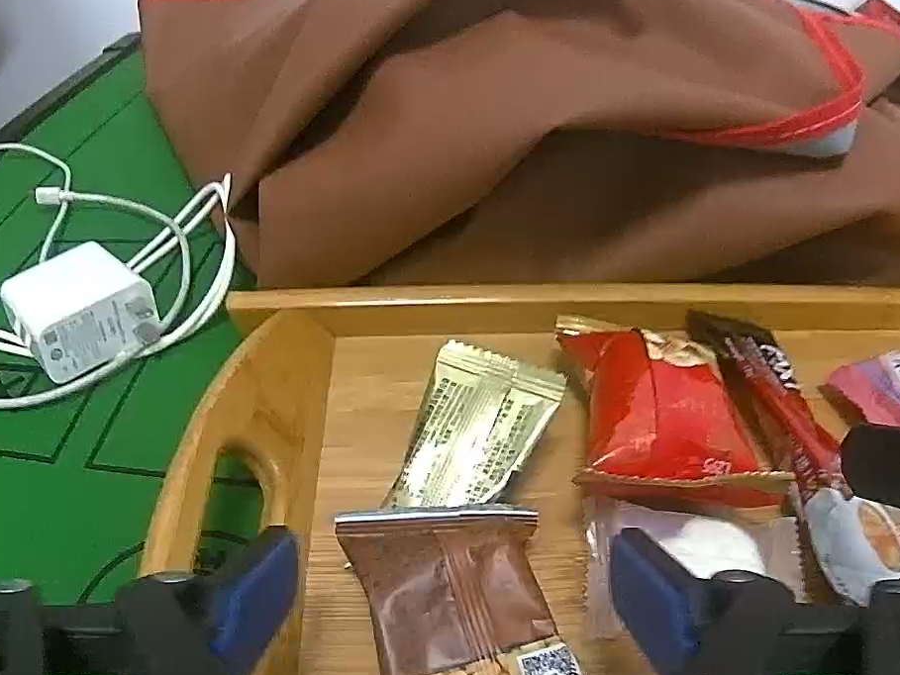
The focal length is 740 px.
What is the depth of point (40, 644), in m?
0.08
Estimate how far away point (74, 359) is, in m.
0.27
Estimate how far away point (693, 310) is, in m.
0.28
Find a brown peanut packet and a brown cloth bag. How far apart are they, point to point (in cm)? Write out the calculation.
Brown peanut packet: pixel (471, 651), depth: about 17.2 cm
Brown cloth bag: pixel (460, 106), depth: about 25.0 cm
Difference in the image plane: about 16.1 cm
Depth difference = 25.0 - 17.2 = 7.8 cm
Straight-line distance = sqrt(difference in the image plane^2 + depth difference^2) = sqrt(16.1^2 + 7.8^2) = 17.9 cm
